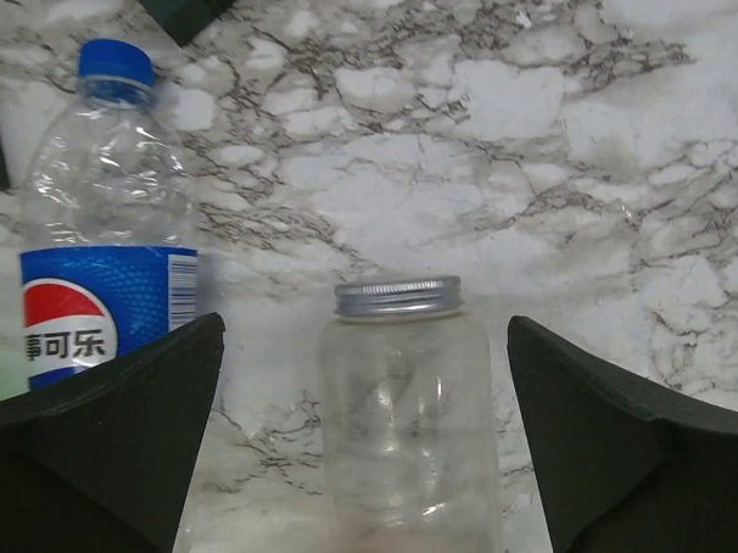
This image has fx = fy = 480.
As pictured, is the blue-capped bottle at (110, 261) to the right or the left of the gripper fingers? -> Left.
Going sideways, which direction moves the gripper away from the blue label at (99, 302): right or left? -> Right.
